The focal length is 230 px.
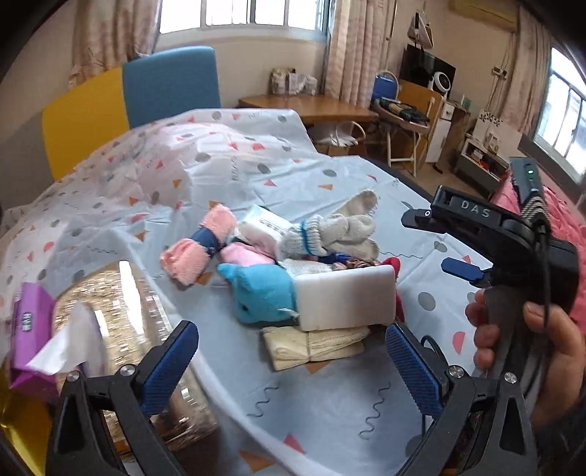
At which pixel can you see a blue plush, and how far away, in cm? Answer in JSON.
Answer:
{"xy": [260, 293], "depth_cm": 20.7}

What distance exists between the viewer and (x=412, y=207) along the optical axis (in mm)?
425

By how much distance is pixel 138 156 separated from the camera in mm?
474

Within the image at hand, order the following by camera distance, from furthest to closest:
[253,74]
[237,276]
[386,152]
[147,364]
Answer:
[386,152] → [253,74] → [237,276] → [147,364]

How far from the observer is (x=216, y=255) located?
312 mm

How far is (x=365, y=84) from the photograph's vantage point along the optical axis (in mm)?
1055

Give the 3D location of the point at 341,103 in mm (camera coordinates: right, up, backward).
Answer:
(283, 850, -1019)

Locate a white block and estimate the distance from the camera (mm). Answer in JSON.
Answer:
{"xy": [346, 297], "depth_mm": 210}

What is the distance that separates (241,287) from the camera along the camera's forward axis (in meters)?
0.212

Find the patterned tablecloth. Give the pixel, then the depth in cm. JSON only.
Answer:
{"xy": [330, 414], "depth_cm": 18.4}

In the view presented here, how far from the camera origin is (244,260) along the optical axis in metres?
0.263

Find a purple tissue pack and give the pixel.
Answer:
[29,330]

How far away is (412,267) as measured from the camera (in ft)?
1.045

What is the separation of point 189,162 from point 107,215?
0.243 m

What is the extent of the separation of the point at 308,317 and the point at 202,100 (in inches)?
35.20

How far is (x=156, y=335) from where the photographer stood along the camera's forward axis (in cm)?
14.9

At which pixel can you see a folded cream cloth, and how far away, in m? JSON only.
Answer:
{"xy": [315, 346], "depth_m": 0.214}

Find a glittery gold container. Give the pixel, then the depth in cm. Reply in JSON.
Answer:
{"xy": [121, 330], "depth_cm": 12.7}

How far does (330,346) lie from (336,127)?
94.4 centimetres

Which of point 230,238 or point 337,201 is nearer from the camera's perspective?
point 230,238

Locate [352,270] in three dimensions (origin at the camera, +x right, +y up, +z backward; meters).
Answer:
(0.059, -0.015, -0.211)

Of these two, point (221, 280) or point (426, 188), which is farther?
point (426, 188)

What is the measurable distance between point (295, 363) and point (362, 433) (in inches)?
4.26
